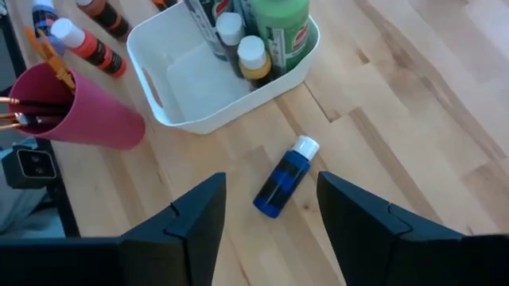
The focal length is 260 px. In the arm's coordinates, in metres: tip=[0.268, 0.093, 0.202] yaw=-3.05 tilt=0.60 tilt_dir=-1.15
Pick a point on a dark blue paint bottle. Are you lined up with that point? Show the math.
Dark blue paint bottle: pixel (283, 180)
Where the gripper would land if lowered straight down: (300, 191)
Error right in the picture ≈ -0.017 m
Error up in the picture ≈ 0.012 m
Picture right, in the arm's axes = (cos(yaw), sin(yaw)) = (cos(-3.05), sin(-3.05)) = (-0.996, -0.091)
Picture up, in the arm's axes = (-sin(yaw), cos(yaw)) = (0.091, -0.996)
Move = error right × picture right + error up × picture up = -0.017 × (-0.996, -0.091) + 0.012 × (0.091, -0.996) = (0.018, -0.010) m
Target = tip + move = (0.268, 0.093) + (0.018, -0.010) = (0.286, 0.083) m
Length of the move = √(0.018² + (-0.010)²) = 0.021 m
Lined up (within 0.02 m)? 0.021 ≥ 0.02, so no
